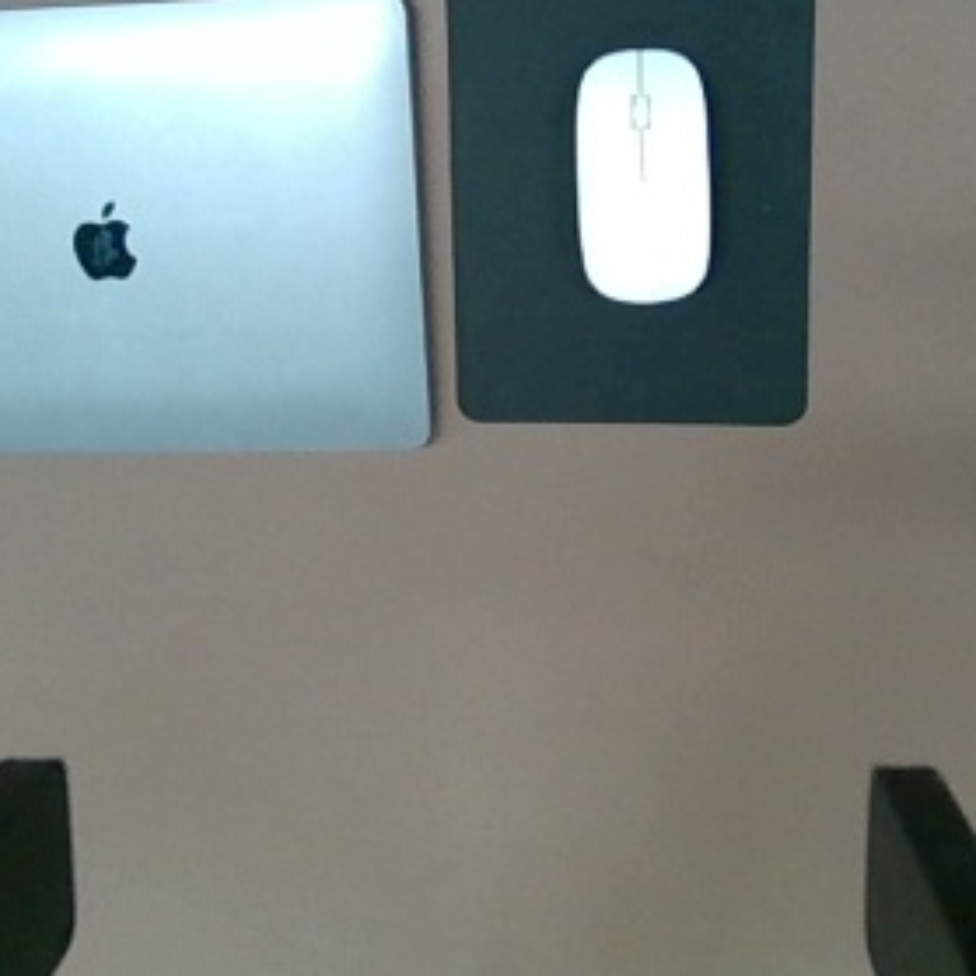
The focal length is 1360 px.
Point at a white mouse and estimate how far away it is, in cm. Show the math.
Pixel: (638, 113)
Edge pixels: (645, 50), (645, 302)
Span in the image = 302 − 50 = 252 px
Actual span ≈ 11.1 cm
Distance = focal length × actual span / span in the image = 1360 × 11.1 / 252 = 59.9 cm
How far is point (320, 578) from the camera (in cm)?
66.9
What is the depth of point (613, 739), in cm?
67.3
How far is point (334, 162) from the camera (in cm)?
61.9
